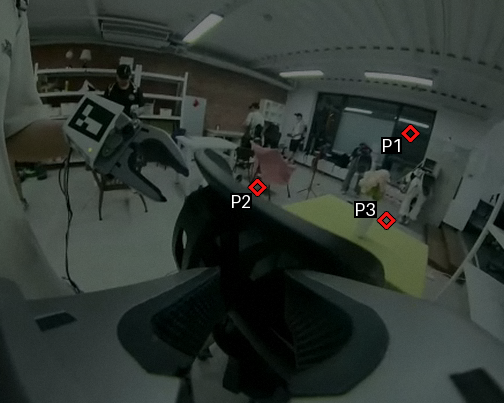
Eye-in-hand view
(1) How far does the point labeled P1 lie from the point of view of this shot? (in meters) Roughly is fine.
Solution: Looks like 3.3 metres.
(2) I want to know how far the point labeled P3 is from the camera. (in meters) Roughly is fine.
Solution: The camera is 3.0 metres from the point labeled P3.
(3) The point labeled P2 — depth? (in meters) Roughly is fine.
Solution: The depth is 3.2 metres.
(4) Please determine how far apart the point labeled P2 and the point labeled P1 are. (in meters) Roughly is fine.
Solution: ~4.1 metres
